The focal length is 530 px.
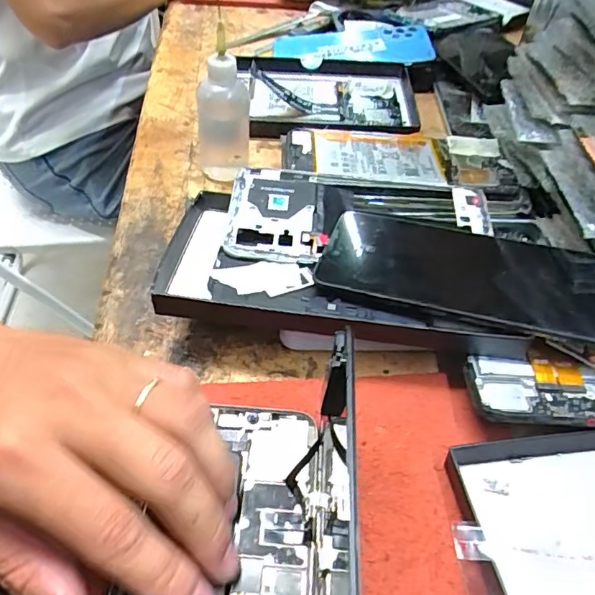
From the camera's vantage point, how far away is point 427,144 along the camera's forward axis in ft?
1.295

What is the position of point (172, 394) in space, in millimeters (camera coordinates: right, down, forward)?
(-49, 38, 208)

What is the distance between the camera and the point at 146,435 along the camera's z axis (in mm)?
190

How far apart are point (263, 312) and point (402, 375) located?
0.084 metres

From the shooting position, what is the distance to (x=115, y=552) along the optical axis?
178 mm

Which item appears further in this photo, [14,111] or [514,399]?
[14,111]

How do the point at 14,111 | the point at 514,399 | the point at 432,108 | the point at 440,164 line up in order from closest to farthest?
1. the point at 514,399
2. the point at 440,164
3. the point at 432,108
4. the point at 14,111

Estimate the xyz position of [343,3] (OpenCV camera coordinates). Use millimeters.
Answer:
(52, -336, 602)

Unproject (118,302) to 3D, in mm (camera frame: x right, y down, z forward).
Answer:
(-107, 3, 316)

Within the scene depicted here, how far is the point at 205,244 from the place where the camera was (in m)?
0.374

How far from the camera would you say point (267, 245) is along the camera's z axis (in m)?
0.310

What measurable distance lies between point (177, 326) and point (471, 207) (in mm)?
193

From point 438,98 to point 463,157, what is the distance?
129 mm

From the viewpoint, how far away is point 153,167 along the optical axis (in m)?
0.405

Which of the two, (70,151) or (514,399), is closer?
(514,399)

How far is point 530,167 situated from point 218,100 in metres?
0.223

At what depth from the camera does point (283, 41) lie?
0.555m

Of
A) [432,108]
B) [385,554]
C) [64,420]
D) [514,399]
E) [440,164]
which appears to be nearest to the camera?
[64,420]

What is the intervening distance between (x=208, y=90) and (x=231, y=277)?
5.56 inches

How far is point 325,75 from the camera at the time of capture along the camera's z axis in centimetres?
48.9

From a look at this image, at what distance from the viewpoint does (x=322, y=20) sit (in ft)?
1.954

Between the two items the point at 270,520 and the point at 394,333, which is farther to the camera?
the point at 394,333

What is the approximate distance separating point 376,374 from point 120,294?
15.9 cm
